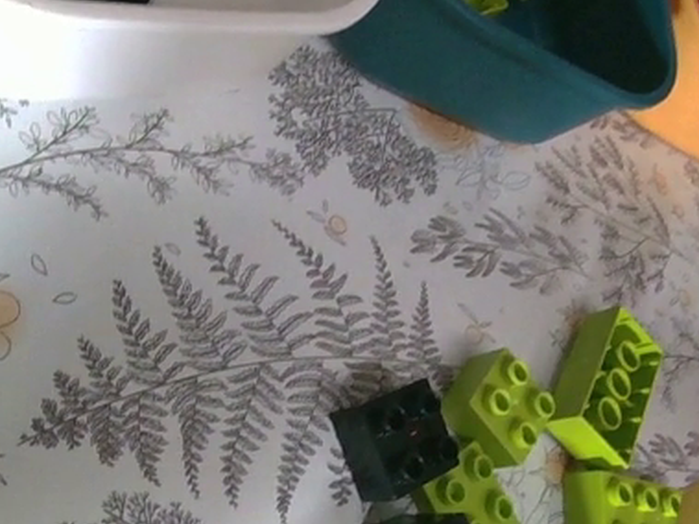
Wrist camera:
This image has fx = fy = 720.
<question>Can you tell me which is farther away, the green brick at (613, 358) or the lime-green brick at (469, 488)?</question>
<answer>The green brick is more distant.</answer>
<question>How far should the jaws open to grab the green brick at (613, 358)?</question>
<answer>About 0.039 metres.</answer>
